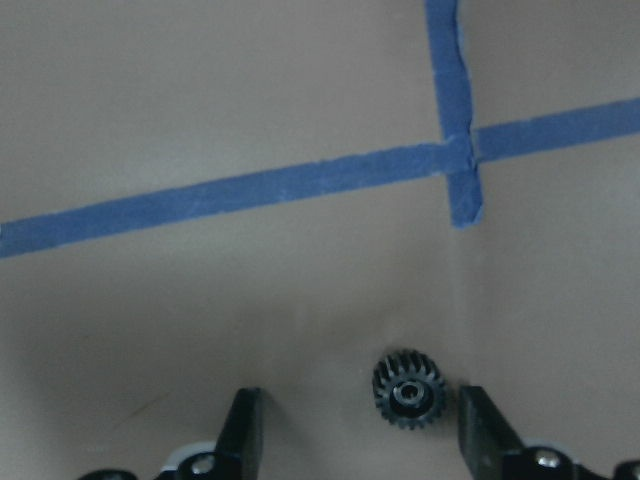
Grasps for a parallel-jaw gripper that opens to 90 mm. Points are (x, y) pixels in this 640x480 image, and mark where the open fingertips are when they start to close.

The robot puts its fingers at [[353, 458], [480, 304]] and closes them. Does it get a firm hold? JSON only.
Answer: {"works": true}

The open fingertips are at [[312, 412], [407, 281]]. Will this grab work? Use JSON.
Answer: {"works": false, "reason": "misses"}

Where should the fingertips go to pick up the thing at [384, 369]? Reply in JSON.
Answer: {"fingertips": [[362, 442], [461, 318]]}

